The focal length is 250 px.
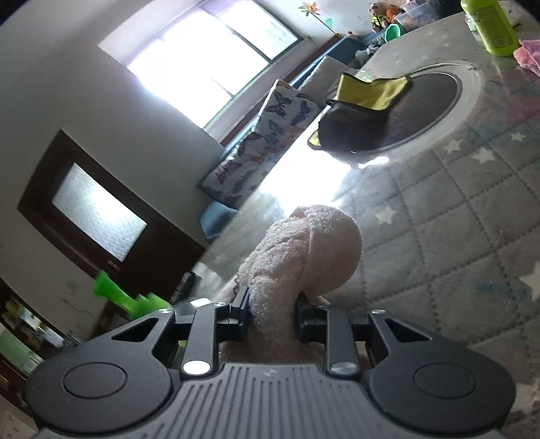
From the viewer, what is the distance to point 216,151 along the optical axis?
1.958 m

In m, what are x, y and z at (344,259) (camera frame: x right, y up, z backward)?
(0.036, -0.012, -0.118)

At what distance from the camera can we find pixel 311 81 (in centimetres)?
184.3

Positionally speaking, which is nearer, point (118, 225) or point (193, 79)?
point (118, 225)

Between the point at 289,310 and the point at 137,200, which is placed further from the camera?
the point at 137,200

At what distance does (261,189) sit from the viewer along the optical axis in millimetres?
584

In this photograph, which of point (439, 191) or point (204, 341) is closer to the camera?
point (204, 341)

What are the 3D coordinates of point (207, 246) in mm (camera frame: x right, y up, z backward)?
(-513, -99, -2004)

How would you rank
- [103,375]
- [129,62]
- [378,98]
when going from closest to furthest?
[103,375] → [378,98] → [129,62]

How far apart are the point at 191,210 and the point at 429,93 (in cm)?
187.2

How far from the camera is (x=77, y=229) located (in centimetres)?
184.6

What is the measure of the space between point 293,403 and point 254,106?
2.516m

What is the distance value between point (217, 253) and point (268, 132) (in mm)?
1532

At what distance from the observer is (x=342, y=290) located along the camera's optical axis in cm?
20.6

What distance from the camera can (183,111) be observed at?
245.0cm

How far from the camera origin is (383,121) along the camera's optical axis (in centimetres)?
34.2

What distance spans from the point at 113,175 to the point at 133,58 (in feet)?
5.304

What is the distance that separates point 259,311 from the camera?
0.346 feet

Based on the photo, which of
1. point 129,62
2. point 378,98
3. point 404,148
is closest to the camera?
point 404,148

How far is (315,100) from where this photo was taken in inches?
73.37

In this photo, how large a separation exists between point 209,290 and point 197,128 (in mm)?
1796

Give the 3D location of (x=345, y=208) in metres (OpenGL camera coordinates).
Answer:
(0.087, 0.030, -0.279)

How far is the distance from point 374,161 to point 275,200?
0.703 feet
